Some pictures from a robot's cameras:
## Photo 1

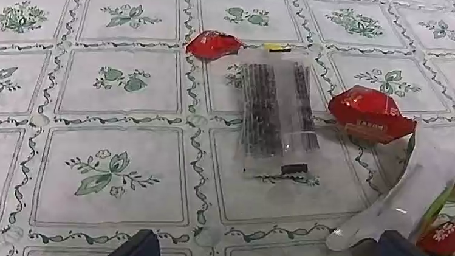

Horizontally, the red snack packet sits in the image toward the right.
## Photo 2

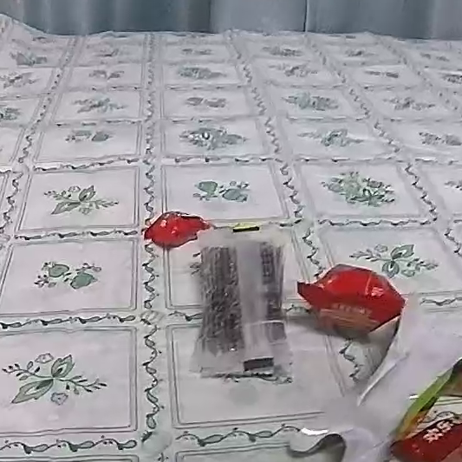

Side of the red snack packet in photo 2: right.
